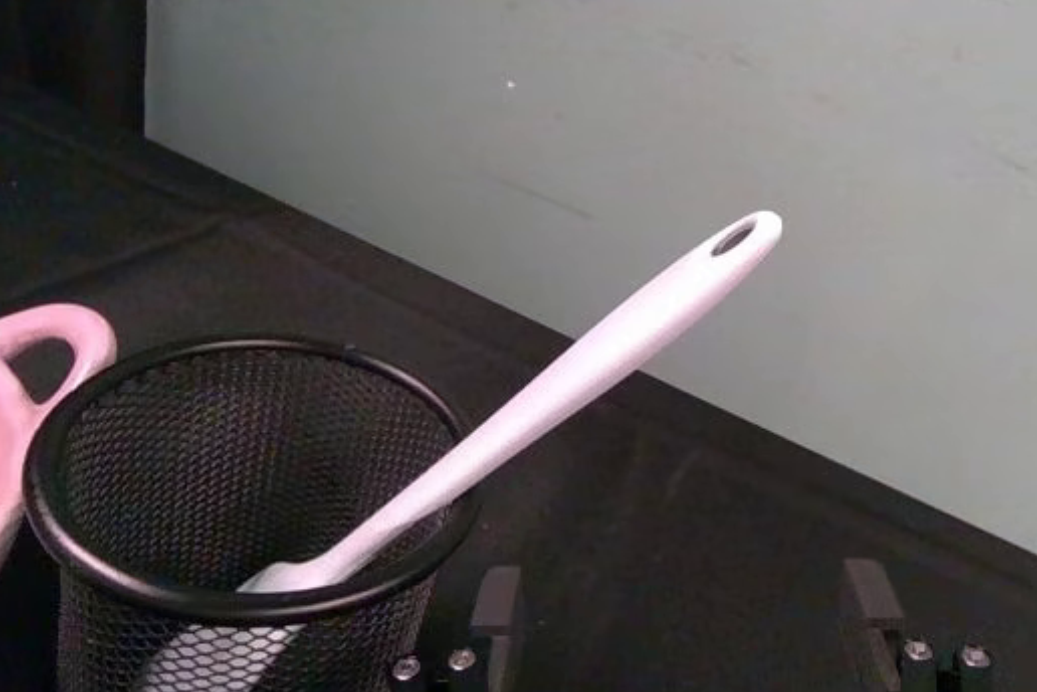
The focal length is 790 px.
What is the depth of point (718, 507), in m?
0.361
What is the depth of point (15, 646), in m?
0.221
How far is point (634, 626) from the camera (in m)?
0.295
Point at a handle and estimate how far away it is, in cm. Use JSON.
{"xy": [662, 310], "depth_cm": 16.1}
